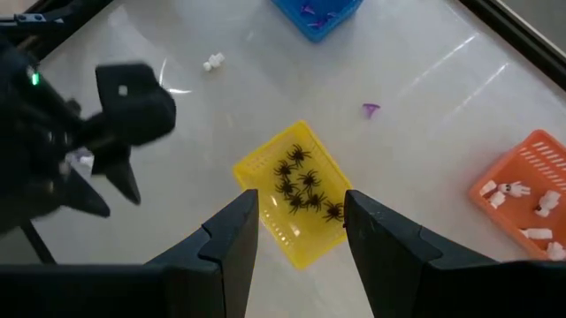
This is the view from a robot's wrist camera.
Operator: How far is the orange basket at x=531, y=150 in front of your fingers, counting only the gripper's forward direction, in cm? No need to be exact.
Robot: 25 cm.
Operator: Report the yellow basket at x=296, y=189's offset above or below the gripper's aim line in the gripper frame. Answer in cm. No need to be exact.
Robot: Down 13 cm.
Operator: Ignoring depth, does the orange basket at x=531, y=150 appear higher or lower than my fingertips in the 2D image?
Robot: Higher.
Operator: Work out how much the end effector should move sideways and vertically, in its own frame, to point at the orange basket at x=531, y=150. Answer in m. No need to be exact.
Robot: Right 0.31 m, then down 0.06 m.
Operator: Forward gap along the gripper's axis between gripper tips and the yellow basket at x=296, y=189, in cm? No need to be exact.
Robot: 27 cm.
